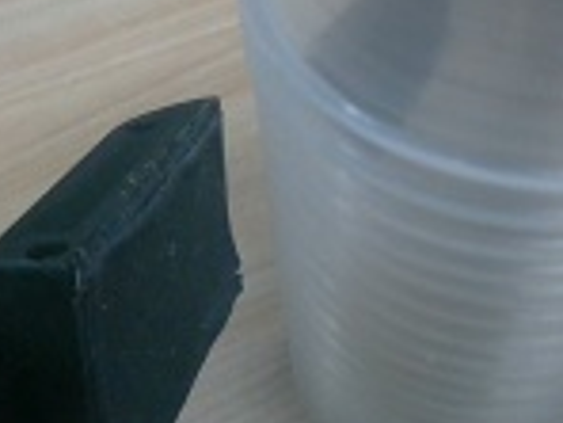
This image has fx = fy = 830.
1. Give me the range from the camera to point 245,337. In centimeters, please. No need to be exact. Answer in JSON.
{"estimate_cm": 18}
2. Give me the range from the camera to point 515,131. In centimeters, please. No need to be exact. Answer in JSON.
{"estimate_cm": 8}
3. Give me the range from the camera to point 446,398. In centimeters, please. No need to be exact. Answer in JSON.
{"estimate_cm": 12}
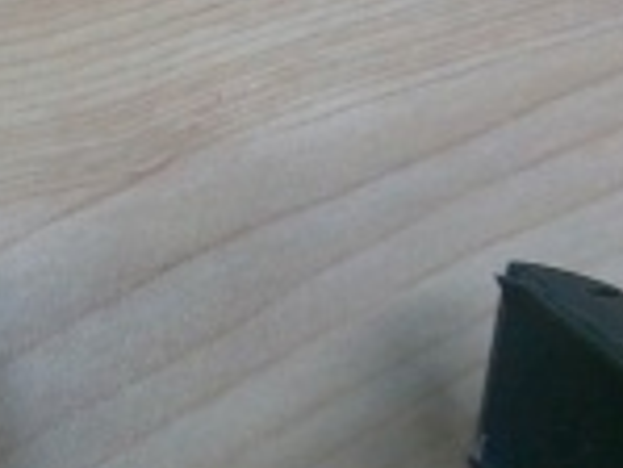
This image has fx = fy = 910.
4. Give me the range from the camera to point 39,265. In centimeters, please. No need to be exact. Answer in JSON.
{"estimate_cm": 11}
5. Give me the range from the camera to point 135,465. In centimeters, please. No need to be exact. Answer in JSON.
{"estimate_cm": 10}
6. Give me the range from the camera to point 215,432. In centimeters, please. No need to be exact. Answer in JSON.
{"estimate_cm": 10}
